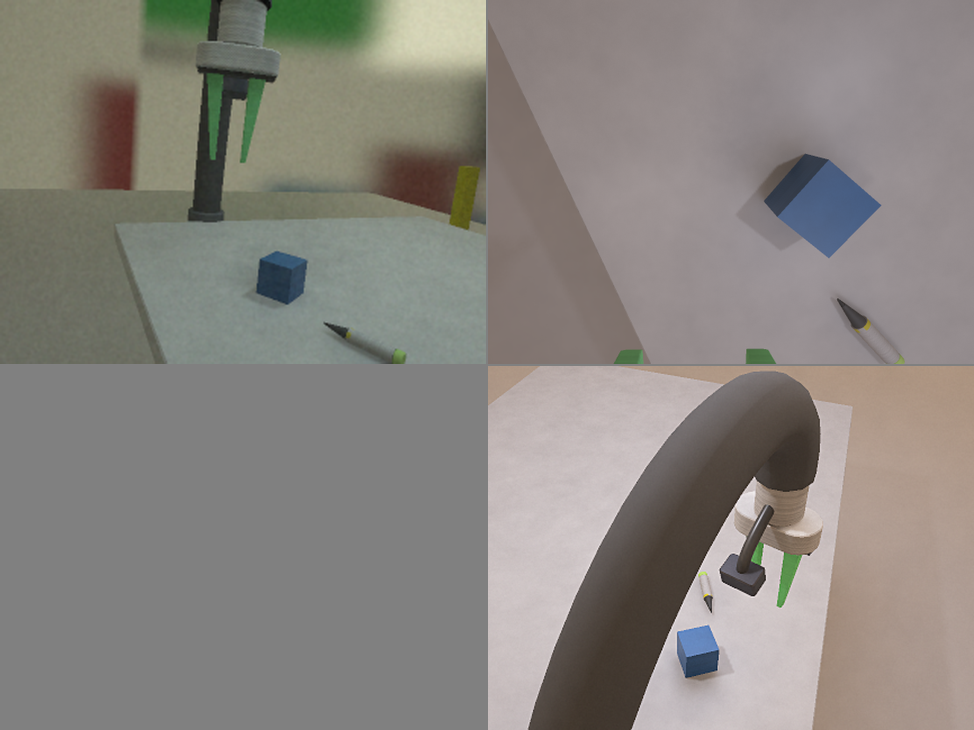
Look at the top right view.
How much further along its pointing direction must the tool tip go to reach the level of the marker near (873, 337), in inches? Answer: 6.6 inches
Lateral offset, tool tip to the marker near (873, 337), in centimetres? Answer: Right by 16.7 centimetres
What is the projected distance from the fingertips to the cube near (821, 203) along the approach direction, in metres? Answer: 0.133 metres
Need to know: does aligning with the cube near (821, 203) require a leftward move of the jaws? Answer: No
